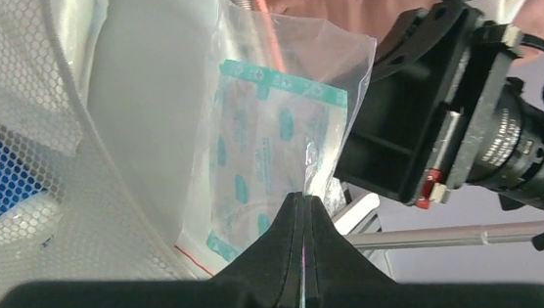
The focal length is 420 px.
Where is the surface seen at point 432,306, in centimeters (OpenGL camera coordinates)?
(1.3, -1.2, -3.2)

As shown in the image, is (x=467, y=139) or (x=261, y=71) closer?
(x=261, y=71)

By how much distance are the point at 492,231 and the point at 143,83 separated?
1.388 ft

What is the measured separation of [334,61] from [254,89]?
0.101 ft

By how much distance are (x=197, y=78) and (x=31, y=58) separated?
0.238 feet

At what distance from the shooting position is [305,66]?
0.146 m

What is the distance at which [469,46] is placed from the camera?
0.621ft

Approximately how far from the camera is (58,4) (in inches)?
7.56

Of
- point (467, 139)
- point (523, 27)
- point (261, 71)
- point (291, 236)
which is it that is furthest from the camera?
point (523, 27)

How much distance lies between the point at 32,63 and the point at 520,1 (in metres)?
0.239

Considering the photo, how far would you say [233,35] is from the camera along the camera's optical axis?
0.156m

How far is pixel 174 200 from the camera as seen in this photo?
0.701 ft

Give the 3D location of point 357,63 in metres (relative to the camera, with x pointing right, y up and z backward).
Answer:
(0.029, 0.031, -0.139)

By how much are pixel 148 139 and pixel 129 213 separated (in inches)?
1.48

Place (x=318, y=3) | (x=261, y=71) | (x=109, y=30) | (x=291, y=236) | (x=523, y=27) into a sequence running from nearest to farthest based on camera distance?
(x=291, y=236) → (x=261, y=71) → (x=109, y=30) → (x=523, y=27) → (x=318, y=3)

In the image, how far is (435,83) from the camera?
189 mm

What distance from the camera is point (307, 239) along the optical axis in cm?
10.1

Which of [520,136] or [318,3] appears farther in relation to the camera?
[318,3]

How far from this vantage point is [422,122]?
0.192 meters

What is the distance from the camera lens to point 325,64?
0.143 m

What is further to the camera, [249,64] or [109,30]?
[109,30]

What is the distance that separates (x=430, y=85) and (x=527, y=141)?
0.225ft

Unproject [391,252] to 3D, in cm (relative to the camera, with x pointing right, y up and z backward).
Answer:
(23.7, -19.5, -81.2)
